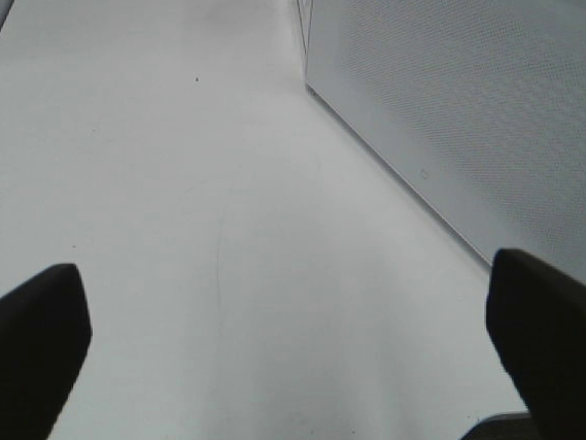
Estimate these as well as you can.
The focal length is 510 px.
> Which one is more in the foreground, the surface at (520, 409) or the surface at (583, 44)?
The surface at (583, 44) is nearer the lens.
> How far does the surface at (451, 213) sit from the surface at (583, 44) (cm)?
~17.9cm
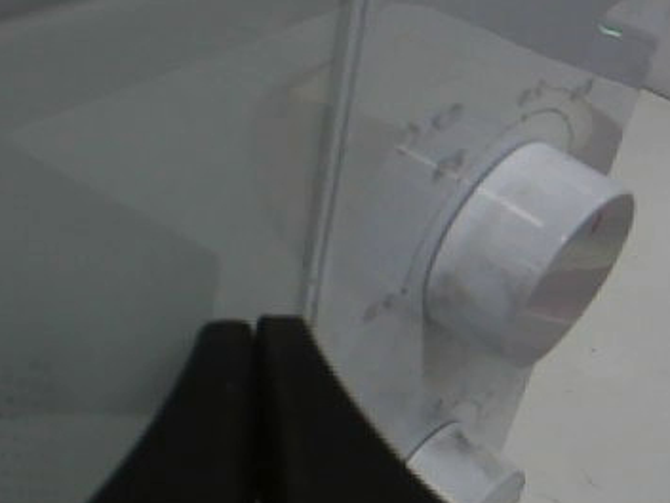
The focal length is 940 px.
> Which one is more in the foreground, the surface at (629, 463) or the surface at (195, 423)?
The surface at (195, 423) is nearer the lens.
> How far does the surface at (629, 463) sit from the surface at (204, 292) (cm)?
~29.6cm
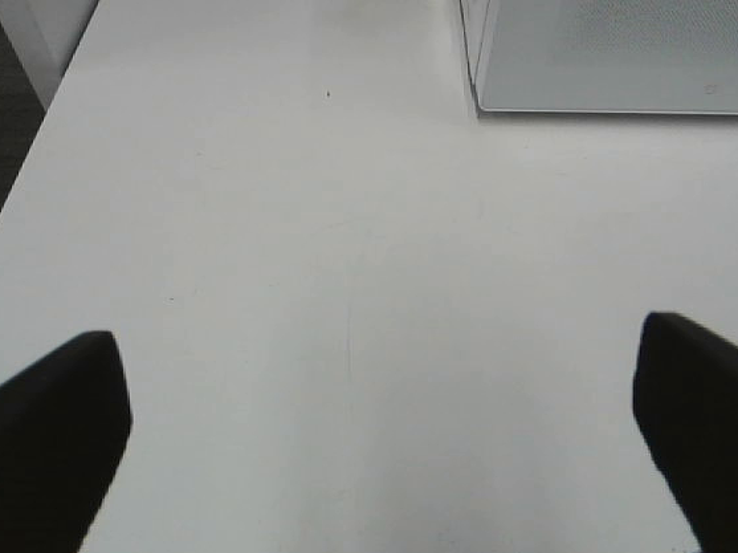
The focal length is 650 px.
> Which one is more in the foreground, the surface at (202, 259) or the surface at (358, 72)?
The surface at (202, 259) is nearer the lens.
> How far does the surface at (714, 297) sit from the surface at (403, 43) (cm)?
~34.4cm
